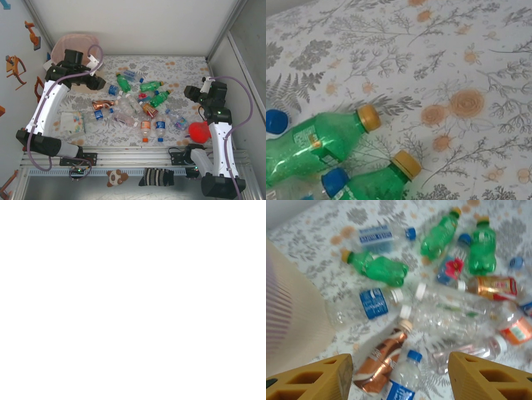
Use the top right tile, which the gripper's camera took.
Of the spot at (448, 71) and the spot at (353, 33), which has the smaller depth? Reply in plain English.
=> The spot at (448, 71).
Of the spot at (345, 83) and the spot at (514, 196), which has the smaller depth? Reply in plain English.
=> The spot at (514, 196).
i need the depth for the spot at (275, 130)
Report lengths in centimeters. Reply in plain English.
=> Its depth is about 44.8cm.
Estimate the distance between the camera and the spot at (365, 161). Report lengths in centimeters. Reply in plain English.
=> Somewhere near 40.8cm.
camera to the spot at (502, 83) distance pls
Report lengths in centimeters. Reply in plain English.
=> Estimated at 40.1cm.
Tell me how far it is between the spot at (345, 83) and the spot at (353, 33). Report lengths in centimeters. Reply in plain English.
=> 9.0cm or so.
